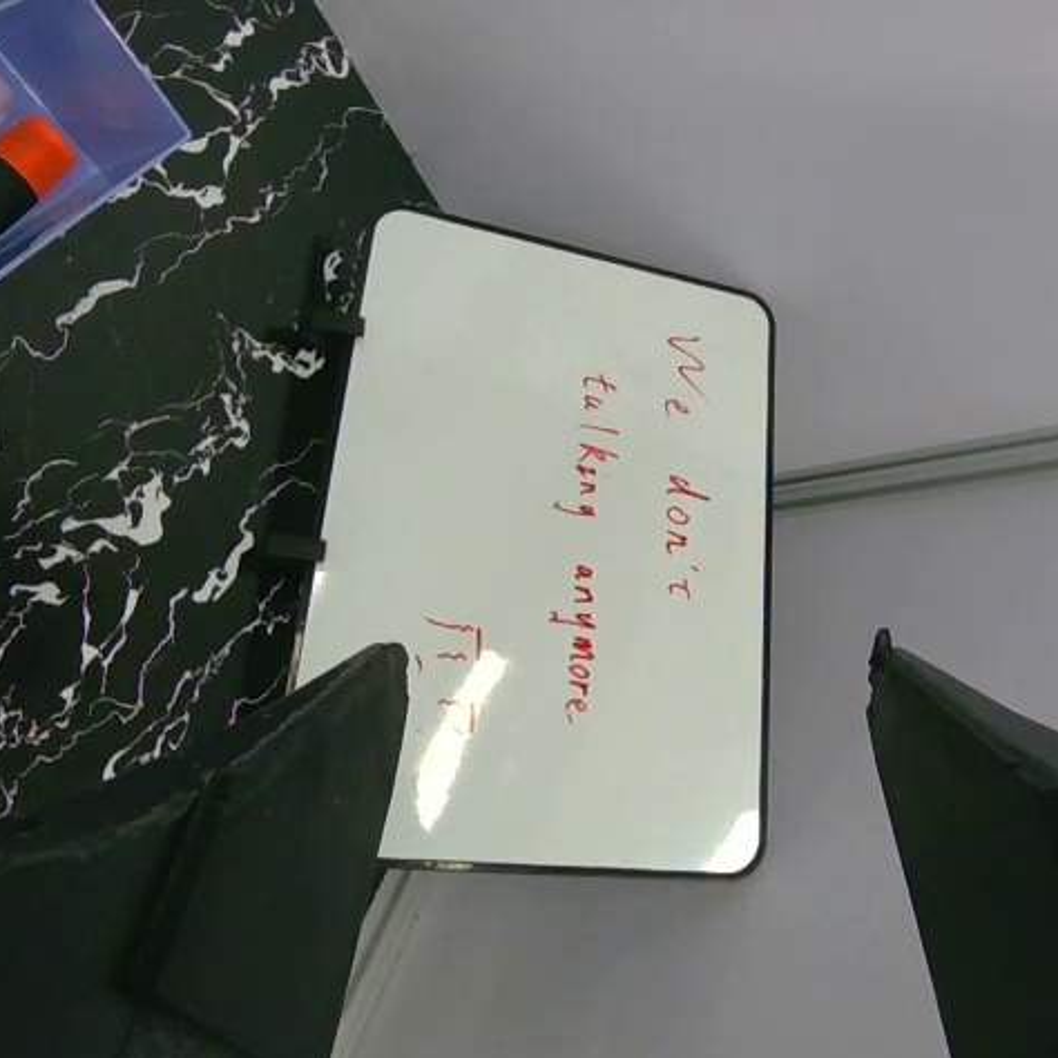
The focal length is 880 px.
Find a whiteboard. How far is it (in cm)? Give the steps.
Position in the image: (547, 523)
Edges: (528, 866), (546, 244)
Apparent size = √((546 - 528)² + (866 - 244)²) = 622 px
Physical size ≈ 41.1 cm
Distance from the camera = focal length × physical size / apparent size = 880 × 41.1 / 622 = 58.1 cm
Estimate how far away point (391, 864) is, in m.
0.483
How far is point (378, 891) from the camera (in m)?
0.568
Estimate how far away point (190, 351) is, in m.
0.481
